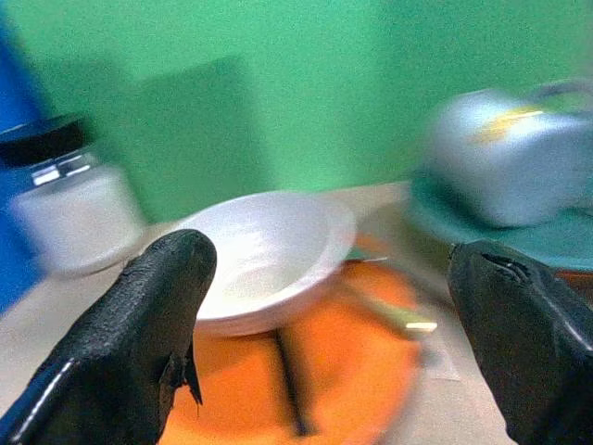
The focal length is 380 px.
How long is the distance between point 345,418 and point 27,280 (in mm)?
377

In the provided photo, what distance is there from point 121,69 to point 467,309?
17.05 inches

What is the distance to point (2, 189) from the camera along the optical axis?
386mm

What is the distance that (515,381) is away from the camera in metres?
0.07

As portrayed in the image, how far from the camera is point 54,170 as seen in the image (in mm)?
360

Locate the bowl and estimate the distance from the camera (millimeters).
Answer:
[270,251], 343 millimeters

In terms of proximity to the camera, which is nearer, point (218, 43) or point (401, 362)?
point (401, 362)

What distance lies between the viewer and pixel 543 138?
237 millimetres

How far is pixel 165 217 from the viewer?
484 mm

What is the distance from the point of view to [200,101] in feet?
1.38

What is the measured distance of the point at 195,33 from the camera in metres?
0.39

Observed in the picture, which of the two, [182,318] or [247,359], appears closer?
[182,318]

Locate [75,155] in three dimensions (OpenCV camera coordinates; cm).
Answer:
(-22.1, -6.7, 36.9)

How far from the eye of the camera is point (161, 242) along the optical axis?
8.7cm

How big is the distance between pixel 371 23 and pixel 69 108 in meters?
0.34

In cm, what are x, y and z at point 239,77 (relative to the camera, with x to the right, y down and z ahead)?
(-6.6, -15.9, 41.0)

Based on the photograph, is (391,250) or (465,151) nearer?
(465,151)

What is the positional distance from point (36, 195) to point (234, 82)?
0.23 meters
